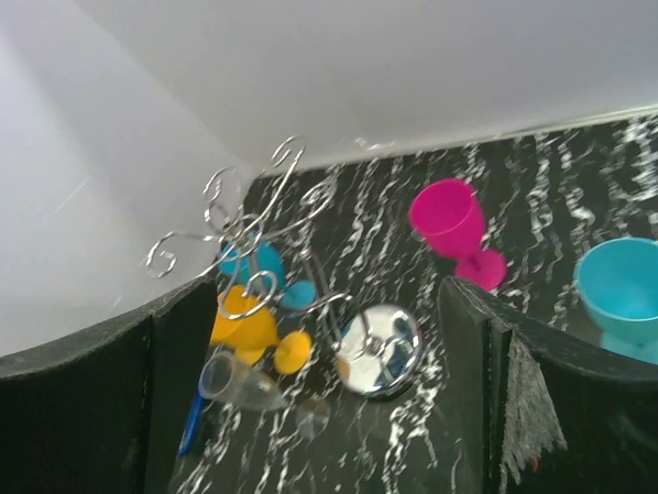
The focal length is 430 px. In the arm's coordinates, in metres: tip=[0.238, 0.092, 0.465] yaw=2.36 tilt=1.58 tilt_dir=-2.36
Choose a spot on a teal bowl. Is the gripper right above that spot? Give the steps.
Teal bowl: at (632, 280)
Where the gripper would land: (568, 488)
Gap right in the picture ≈ 0.128 m
Gap up in the picture ≈ 0.147 m
Picture right, in the arm's axes = (cos(yaw), sin(yaw)) = (cos(2.36), sin(2.36)) = (-0.710, 0.704)
Picture up, in the arm's axes = (-sin(yaw), cos(yaw)) = (-0.704, -0.710)
Move = gap right * picture right + gap up * picture up = 0.128 * (-0.710, 0.704) + 0.147 * (-0.704, -0.710) = (-0.194, -0.014) m
New position = tip + move = (0.238, 0.092) + (-0.194, -0.014) = (0.044, 0.078) m
Distance to move = sqrt((-0.194)^2 + (-0.014)^2) = 0.195 m
Lined up (within 0.02 m)? 0.195 >= 0.02, so no
